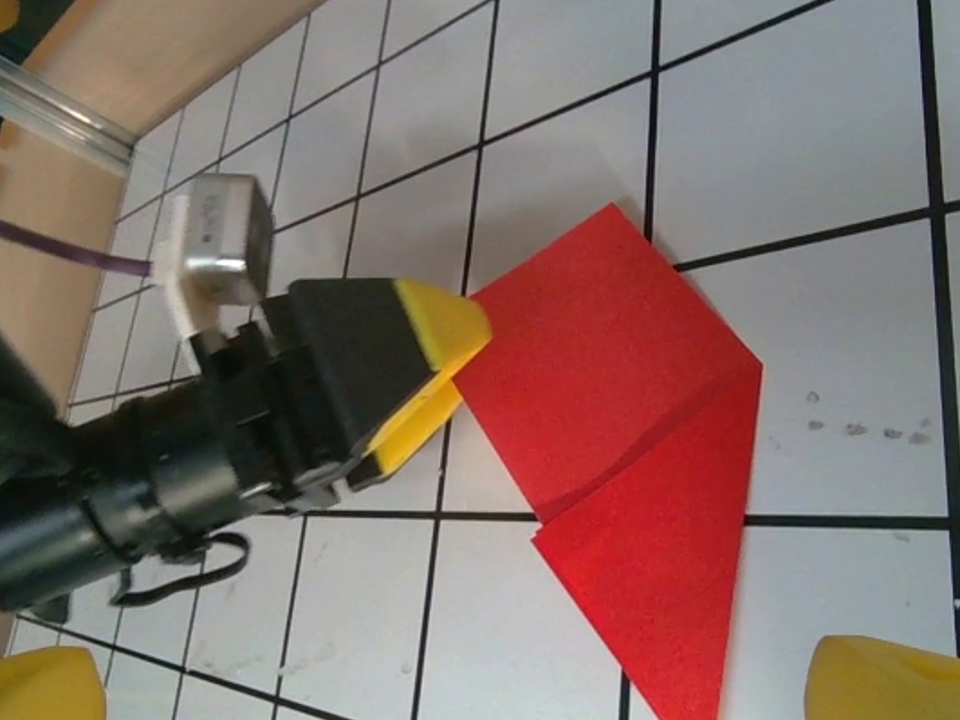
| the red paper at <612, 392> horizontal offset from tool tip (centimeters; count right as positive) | +6.6 |
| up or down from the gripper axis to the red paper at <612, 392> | down |
